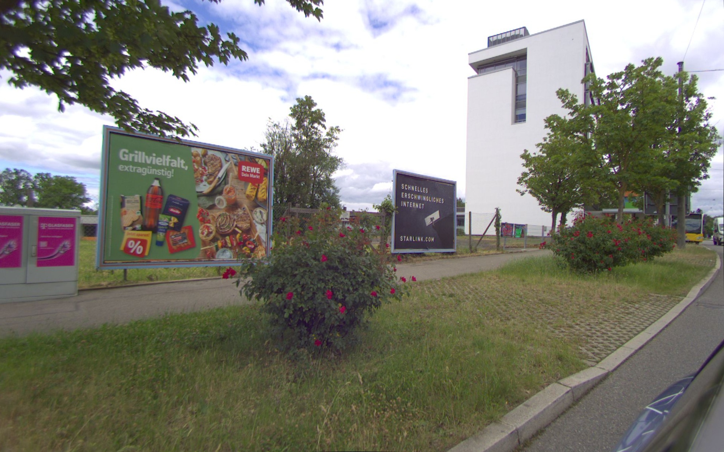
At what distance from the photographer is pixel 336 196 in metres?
40.0

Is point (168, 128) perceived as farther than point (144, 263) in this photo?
No

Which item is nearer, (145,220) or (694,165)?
(145,220)

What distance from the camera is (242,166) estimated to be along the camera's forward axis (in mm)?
9491

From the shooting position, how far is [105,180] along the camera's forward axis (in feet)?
24.9

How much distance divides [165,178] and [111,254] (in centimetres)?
188

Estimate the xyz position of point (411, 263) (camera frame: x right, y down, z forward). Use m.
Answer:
(1.82, 1.34, 12.60)

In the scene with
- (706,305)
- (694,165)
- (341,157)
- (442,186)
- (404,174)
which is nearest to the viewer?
(706,305)

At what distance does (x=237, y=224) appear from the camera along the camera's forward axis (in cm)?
937

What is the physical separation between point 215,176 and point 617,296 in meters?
9.12

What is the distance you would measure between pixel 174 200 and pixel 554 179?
25636 millimetres

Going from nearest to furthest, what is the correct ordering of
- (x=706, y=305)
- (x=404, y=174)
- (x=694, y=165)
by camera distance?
(x=706, y=305)
(x=404, y=174)
(x=694, y=165)

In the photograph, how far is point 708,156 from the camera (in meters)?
19.8

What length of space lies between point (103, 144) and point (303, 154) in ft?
92.4

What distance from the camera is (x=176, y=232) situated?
27.7 ft

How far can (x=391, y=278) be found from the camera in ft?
30.2

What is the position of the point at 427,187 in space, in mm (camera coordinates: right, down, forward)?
(2661, -1255, 14171)

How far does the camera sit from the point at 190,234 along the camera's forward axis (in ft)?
28.3

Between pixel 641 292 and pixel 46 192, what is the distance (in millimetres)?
11966

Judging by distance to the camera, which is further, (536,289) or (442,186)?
(442,186)

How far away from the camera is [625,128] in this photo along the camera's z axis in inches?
489

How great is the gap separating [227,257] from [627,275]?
9.90 meters

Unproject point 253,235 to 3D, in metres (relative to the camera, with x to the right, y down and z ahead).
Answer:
(-2.68, 0.34, 9.64)
